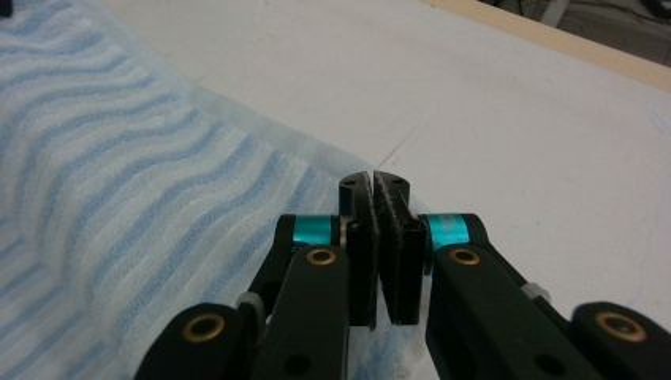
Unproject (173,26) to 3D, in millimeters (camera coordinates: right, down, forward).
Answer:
(-133, -136, 281)

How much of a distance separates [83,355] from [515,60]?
11.91 inches

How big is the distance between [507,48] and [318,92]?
152mm

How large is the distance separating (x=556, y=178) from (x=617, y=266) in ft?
0.176

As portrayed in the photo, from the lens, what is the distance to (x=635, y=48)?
1274mm

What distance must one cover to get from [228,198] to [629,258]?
19.9 cm

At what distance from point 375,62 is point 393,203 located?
0.185 metres

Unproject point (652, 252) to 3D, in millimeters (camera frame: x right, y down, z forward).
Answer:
(156, 30, 167)

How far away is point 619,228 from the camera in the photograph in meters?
0.175

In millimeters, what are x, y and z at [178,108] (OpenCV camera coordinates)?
(-99, -52, 218)

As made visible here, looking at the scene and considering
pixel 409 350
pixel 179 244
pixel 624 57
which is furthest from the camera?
pixel 624 57

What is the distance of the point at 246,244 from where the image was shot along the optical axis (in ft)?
0.524

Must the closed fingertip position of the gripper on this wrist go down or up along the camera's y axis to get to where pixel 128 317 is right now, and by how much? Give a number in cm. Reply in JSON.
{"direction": "down", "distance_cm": 3.9}

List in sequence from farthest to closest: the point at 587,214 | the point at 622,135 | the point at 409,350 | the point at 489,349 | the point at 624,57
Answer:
the point at 624,57 > the point at 622,135 > the point at 587,214 > the point at 409,350 > the point at 489,349

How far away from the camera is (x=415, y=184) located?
187mm

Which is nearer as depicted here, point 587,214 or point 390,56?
point 587,214

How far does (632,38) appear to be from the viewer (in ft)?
4.295

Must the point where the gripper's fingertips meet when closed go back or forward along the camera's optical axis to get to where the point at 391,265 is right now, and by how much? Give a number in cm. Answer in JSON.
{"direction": "back", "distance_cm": 2.7}

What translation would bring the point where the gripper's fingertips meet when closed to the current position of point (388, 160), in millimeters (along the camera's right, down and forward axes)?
(22, -25, 83)

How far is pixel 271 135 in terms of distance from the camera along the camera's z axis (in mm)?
204

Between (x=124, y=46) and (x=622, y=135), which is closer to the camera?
(x=622, y=135)

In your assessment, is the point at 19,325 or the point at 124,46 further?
the point at 124,46

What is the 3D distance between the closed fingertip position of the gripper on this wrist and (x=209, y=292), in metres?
0.073

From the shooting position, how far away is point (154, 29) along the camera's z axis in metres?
0.278

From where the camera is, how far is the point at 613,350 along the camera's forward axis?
5.0 cm

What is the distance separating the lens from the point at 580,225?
0.176m

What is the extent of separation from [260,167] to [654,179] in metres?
0.222
